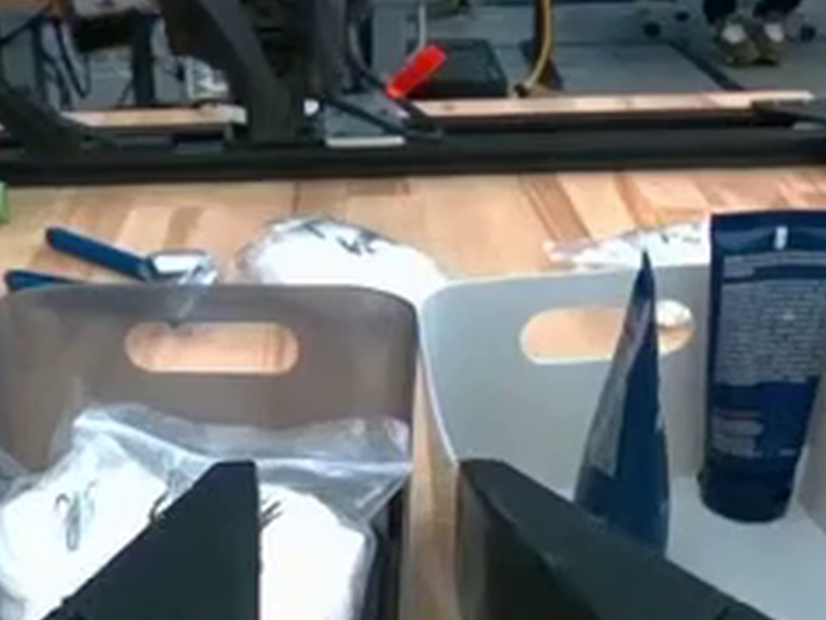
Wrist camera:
how long the dark tube at (768, 359) in real life
(in centimeters)
close to 10.1 cm
How broad is the dark tube at (768, 359) in centimeters?
I'd estimate 3.6 cm.
Need depth of the dark tube at (768, 359) from the camera. (in centimeters)
Around 35.5 cm.
